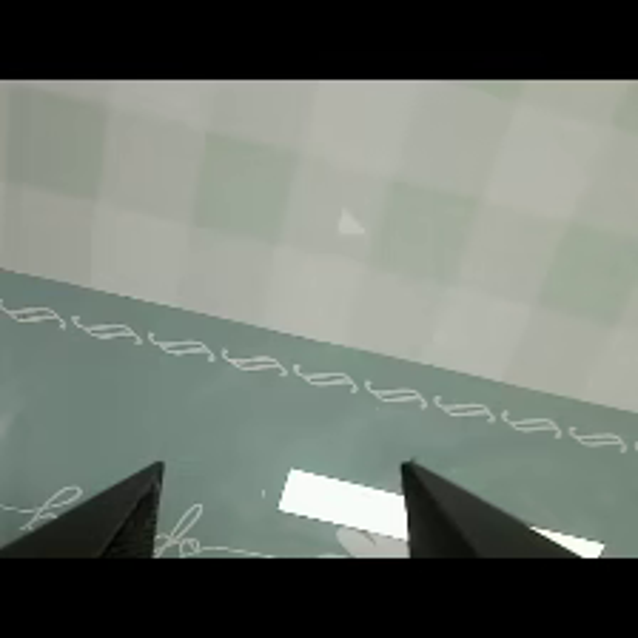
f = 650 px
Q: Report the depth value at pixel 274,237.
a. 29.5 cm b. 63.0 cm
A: a.
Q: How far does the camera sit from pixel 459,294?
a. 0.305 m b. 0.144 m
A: a.
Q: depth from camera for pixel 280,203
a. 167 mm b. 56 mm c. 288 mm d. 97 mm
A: c.
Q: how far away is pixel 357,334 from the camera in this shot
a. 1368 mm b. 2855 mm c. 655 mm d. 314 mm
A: d.
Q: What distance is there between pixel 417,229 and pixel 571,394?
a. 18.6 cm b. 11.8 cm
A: b.
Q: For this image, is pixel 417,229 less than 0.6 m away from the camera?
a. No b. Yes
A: b.
